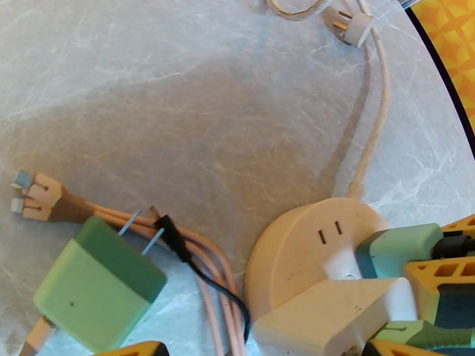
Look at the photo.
Prompt: Sharing only one half of the picture, left or right, which half would mostly leave out the green cube adapter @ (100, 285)?
A. right
B. left
Response: A

Prompt: If this picture were rotated 180 degrees, would the green cube adapter end up to the left or right of the white charger block @ (313, 338)?
A. right
B. left
Response: A

Prompt: Is a right pan the correct fix for the white charger block @ (313, 338) being off-centre?
A. no
B. yes
Response: B

